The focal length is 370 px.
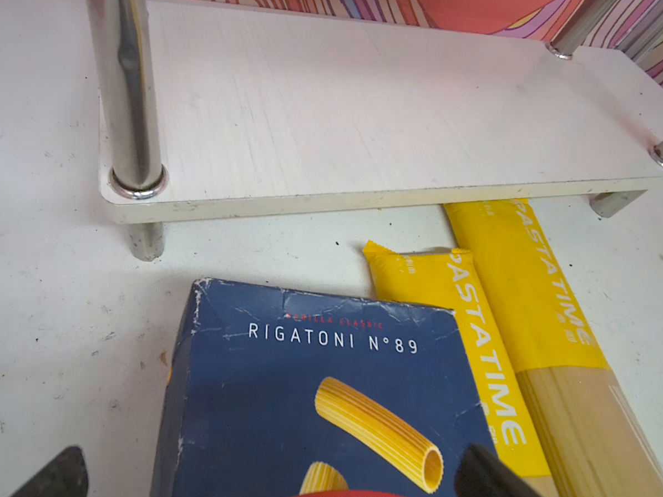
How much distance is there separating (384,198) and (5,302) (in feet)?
0.801

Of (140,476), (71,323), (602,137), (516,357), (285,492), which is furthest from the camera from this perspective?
(602,137)

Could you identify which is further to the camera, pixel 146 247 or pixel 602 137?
pixel 602 137

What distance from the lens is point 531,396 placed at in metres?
0.266

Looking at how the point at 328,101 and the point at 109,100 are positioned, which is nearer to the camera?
the point at 109,100

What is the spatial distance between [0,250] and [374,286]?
0.844 feet

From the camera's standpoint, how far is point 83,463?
8.5 centimetres

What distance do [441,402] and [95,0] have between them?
210mm

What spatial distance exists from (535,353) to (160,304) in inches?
9.98

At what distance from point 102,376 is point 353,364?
141mm

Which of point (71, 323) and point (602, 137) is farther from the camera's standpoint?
point (602, 137)

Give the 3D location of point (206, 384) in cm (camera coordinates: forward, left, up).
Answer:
(14.6, 5.2, -5.2)

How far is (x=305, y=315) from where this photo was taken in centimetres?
18.1

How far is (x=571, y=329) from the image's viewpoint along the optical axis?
0.975ft

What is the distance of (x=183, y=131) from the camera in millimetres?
223

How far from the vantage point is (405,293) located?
269mm

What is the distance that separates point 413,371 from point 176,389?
11.2cm

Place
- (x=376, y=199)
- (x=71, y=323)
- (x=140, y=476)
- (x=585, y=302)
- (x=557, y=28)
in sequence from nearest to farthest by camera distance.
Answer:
(x=140, y=476)
(x=71, y=323)
(x=376, y=199)
(x=585, y=302)
(x=557, y=28)

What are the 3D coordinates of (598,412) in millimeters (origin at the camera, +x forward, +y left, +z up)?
(267, -165, -98)

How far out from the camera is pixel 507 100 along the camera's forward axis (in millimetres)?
372

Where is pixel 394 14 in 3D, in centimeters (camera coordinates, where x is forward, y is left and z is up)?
(58.5, -8.7, 32.4)

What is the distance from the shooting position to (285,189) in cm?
22.6

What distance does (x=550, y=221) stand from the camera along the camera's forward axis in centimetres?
40.9
